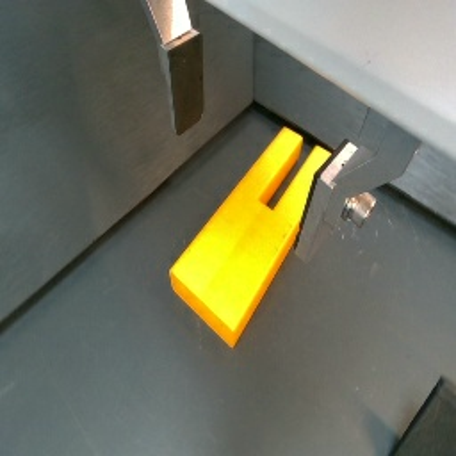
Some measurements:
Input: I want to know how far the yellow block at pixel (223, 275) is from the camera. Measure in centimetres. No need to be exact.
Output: The camera is 18 cm from the yellow block at pixel (223, 275).
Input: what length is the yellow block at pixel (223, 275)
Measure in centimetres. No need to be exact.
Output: It's 15 cm long.
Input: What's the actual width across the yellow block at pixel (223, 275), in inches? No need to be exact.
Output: Approximately 2 in.
